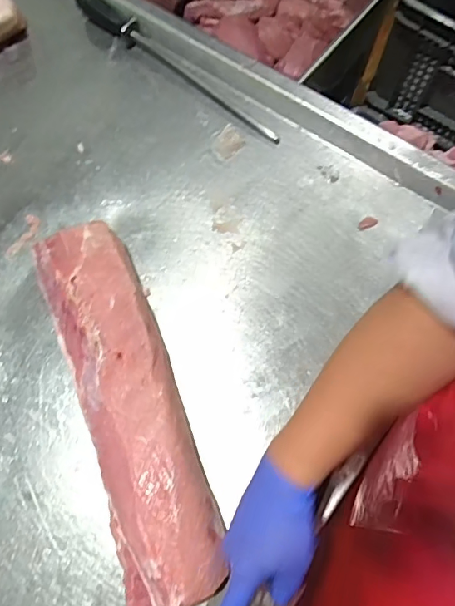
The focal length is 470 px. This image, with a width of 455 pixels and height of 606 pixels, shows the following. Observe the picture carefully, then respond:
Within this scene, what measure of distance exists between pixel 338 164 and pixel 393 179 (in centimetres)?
7.7

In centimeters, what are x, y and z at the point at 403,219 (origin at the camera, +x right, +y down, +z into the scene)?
(23.5, -11.3, 63.9)

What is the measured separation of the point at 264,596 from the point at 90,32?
0.82 m

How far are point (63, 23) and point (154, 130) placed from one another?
27.0 centimetres

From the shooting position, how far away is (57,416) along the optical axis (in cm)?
57.4

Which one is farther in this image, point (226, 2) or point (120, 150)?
point (226, 2)

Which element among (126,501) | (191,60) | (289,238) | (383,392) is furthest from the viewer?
(191,60)

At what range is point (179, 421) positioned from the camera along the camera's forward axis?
52.9 centimetres

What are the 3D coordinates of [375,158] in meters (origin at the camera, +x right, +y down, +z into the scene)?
(0.207, -0.203, 0.667)

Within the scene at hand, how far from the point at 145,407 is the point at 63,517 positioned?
16.8cm

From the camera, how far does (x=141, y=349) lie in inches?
21.61

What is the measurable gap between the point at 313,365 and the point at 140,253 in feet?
0.90

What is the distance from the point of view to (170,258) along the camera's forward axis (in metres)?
0.64

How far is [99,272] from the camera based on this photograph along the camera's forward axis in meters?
0.58

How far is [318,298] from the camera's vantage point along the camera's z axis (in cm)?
61.3

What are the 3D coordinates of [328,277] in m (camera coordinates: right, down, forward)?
(0.133, -0.034, 0.622)

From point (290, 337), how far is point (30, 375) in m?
0.34

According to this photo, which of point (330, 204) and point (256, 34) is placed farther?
point (256, 34)

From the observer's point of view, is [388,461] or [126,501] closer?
[388,461]

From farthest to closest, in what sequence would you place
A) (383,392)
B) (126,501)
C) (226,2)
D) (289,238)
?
(226,2), (289,238), (126,501), (383,392)

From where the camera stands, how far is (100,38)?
2.462ft

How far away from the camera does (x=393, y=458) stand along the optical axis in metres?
0.42

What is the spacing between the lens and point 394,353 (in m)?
0.37
